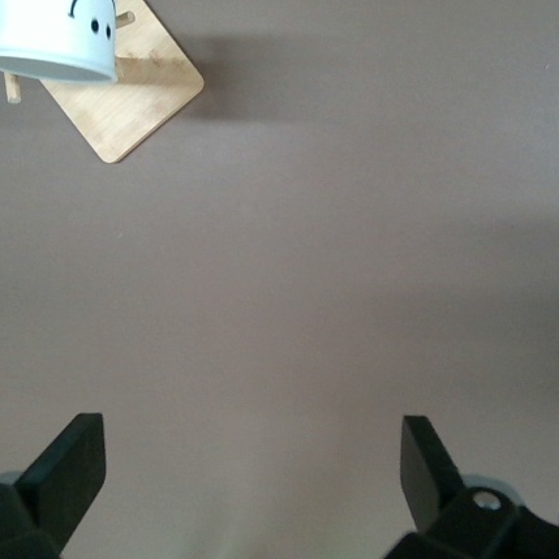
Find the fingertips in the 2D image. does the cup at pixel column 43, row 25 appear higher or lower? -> Higher
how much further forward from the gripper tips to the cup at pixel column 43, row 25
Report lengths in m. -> Approximately 0.174 m
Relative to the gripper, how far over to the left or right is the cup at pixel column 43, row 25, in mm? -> 144 mm to the left
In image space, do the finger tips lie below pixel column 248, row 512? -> No
